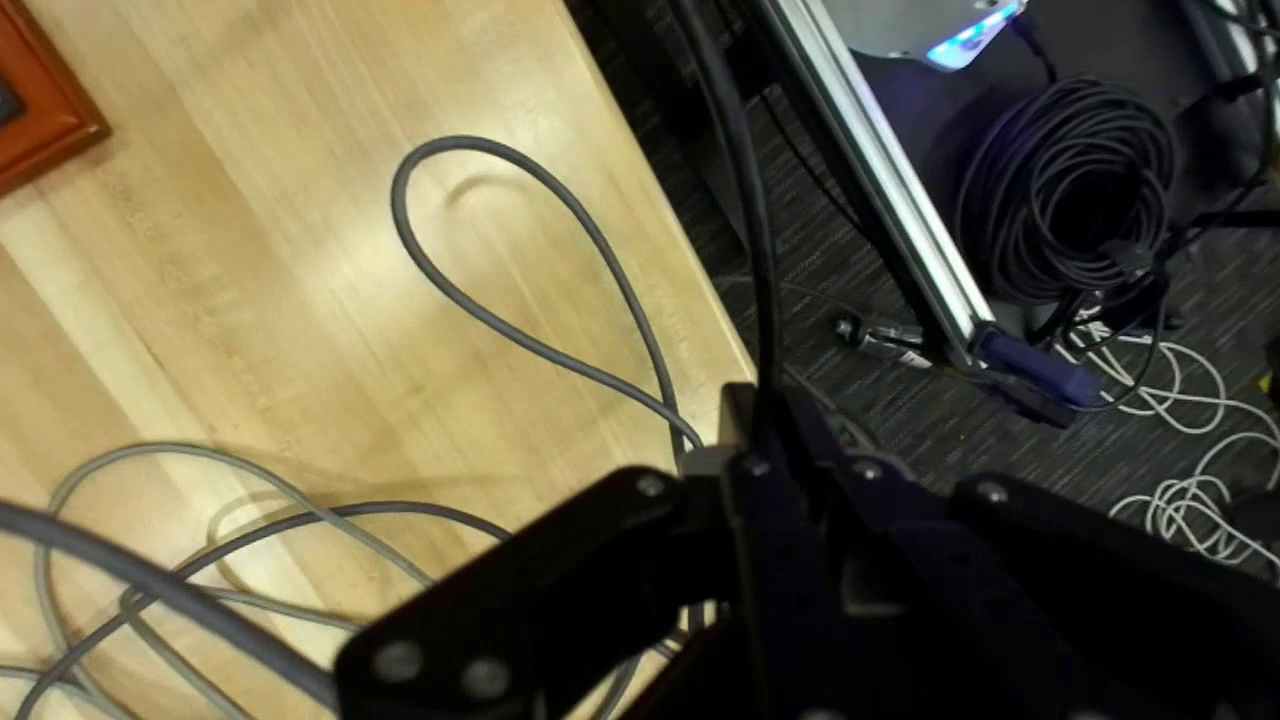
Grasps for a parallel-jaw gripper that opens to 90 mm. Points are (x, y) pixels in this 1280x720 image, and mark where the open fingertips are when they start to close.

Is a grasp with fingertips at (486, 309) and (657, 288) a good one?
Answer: No

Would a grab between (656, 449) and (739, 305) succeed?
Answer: No

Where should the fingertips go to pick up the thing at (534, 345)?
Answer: [[520, 367], [626, 231]]

